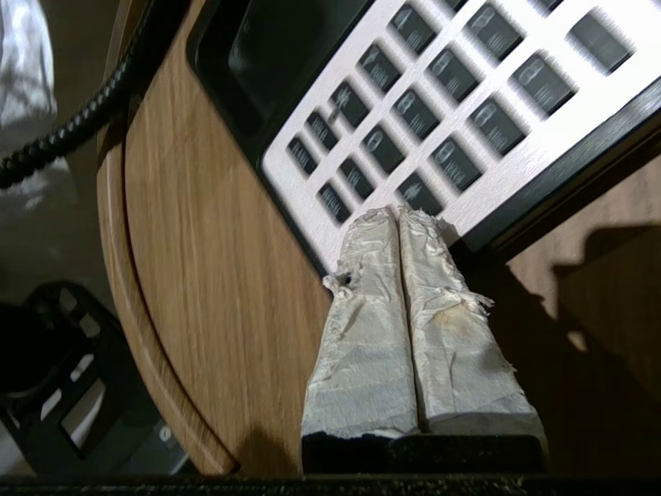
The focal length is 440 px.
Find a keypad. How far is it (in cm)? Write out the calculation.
Pixel: (537, 76)
Opposite edges: (523, 64), (563, 104)
Size in pixels = √((563 − 523)² + (104 − 64)²) = 57 px
Physical size ≈ 1.5 cm
Distance = focal length × physical size / size in pixels = 440 × 1.5 / 57 = 11.6 cm
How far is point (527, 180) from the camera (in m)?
0.117
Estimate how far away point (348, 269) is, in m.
0.097
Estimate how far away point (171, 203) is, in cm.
24.7
